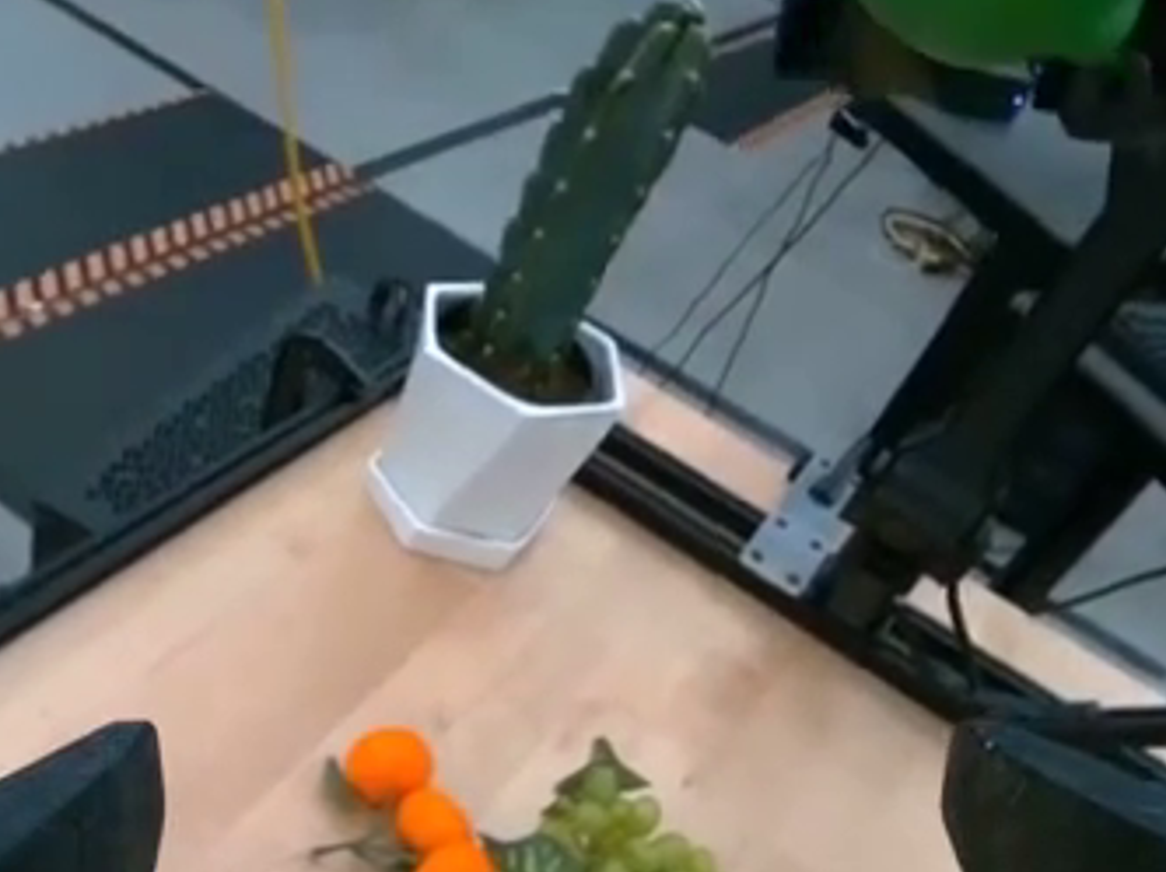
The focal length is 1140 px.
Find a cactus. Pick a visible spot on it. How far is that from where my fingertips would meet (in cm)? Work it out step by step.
Where the fingertips would meet: pixel (551, 779), depth ≈ 11.0 cm
Cactus: pixel (628, 103), depth ≈ 57.0 cm
Forward = object depth - fingertip depth = 57.0 - 11.0 = 46.0 cm
Right of the fingertips ≈ 8.2 cm
Down from the fingertips ≈ -26.0 cm
Total distance = √(forward² + right² + down²) = √(46.0² + 8.2² + (-26.0)²) = 53.5 cm
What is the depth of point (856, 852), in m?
0.679
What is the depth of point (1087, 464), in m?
1.248
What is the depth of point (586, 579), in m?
0.784
